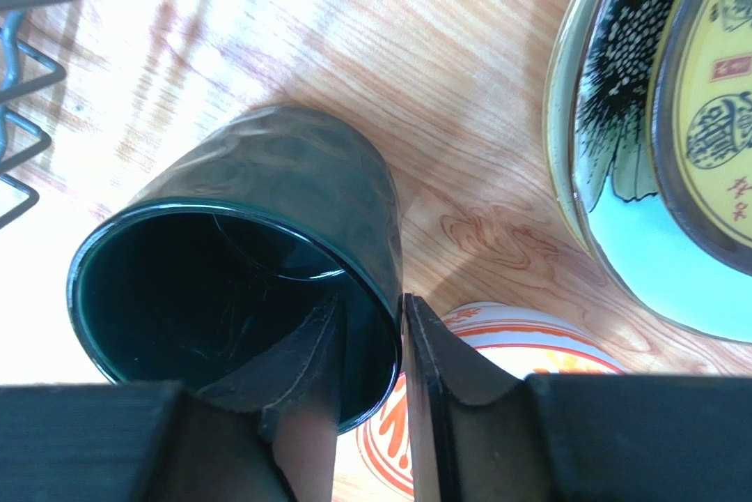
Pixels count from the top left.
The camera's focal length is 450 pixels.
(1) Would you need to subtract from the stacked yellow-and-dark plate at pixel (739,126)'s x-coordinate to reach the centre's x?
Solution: yes
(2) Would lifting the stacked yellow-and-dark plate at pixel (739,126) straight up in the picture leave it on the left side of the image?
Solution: no
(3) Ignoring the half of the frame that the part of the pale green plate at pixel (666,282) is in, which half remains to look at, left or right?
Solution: left
